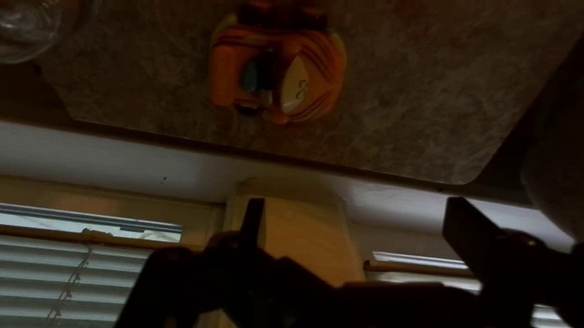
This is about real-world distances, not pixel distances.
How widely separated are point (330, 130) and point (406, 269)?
0.280 m

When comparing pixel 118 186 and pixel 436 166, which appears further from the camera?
pixel 118 186

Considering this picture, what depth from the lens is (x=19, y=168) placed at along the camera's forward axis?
423mm

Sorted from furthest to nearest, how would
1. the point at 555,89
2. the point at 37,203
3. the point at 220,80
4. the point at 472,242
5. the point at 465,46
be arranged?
the point at 37,203 → the point at 555,89 → the point at 465,46 → the point at 220,80 → the point at 472,242

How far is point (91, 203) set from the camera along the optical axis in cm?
43.7

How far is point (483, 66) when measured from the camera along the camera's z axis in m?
0.334

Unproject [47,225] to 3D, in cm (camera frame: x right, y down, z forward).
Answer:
(-31.4, 7.7, 42.9)

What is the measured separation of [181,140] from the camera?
0.410 meters

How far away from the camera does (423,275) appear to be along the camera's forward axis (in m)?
0.520

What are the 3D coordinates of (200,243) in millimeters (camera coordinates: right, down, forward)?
(-126, 106, 457)

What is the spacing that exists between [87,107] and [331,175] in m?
0.296

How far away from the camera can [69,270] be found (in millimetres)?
420

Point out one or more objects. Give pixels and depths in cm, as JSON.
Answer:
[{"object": "orange toy car", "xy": [321, 75], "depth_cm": 27.1}]

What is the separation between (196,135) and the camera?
362mm

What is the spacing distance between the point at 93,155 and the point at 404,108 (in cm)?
37.4

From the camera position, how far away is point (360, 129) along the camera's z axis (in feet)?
1.216

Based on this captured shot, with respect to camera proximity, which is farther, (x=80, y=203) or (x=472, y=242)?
(x=80, y=203)

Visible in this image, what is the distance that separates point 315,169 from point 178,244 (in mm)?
212
